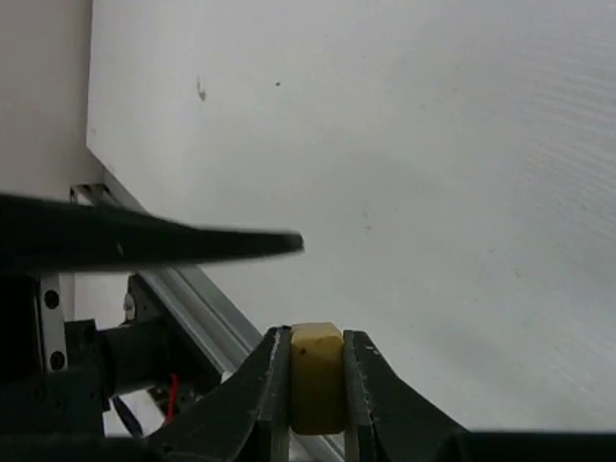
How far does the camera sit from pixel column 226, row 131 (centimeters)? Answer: 44.5 cm
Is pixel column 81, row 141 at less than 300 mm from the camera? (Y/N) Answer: N
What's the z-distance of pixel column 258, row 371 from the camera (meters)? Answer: 0.109 m
